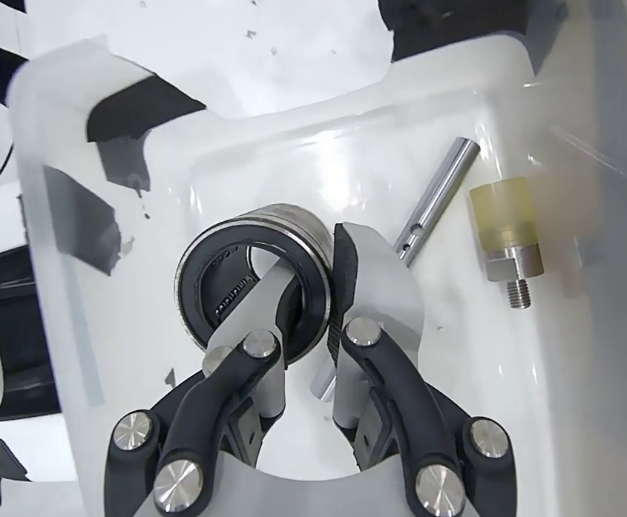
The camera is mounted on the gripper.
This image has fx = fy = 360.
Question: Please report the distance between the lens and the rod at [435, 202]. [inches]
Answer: 7.0

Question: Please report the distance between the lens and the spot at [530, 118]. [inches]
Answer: 6.5

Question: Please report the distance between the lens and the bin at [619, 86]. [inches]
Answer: 3.6

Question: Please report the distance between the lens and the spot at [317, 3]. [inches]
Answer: 7.6

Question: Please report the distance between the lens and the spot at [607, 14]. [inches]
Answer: 3.4

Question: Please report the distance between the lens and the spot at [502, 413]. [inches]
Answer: 7.1

